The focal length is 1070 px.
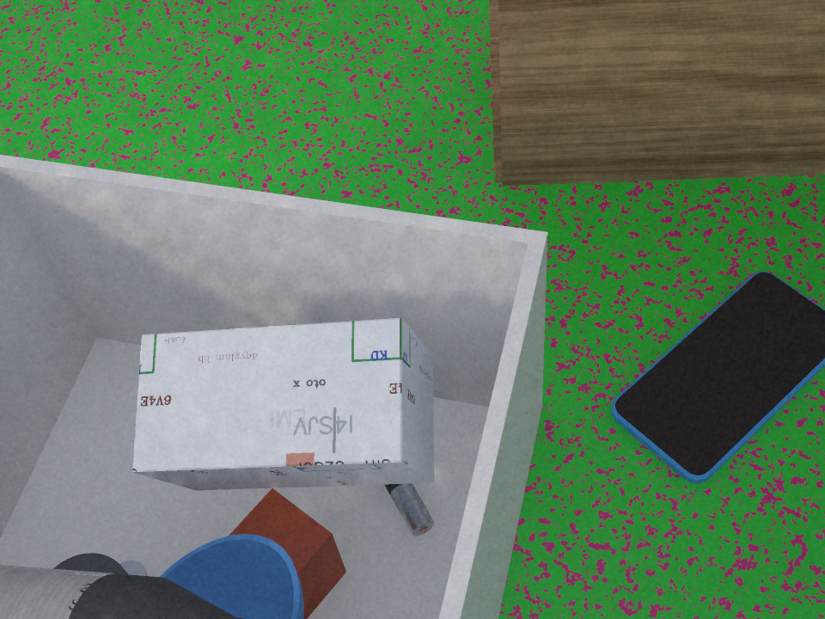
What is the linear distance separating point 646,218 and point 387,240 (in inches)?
10.09

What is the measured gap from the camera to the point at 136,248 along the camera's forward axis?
59.6 centimetres

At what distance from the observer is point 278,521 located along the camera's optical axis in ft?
1.827

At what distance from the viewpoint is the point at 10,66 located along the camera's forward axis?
0.861 meters

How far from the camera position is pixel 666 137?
704 mm

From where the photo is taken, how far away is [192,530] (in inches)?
24.32

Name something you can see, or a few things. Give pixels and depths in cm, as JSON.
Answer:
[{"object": "phone", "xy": [725, 376], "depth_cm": 63.9}]

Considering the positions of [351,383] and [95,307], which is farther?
[95,307]

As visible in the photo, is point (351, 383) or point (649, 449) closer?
point (351, 383)

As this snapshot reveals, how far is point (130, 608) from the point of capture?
44.2cm

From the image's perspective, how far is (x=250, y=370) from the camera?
0.508 m

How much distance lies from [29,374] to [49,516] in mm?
84

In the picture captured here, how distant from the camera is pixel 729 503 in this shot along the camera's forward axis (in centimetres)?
60.3

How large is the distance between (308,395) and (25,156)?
0.419 meters

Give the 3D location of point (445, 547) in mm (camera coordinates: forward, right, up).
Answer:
(599, 19, -133)

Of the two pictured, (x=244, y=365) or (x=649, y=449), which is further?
(x=649, y=449)

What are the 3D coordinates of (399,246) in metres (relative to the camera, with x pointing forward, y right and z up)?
(0.533, -0.007, 0.031)

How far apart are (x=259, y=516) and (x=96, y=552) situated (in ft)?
0.394
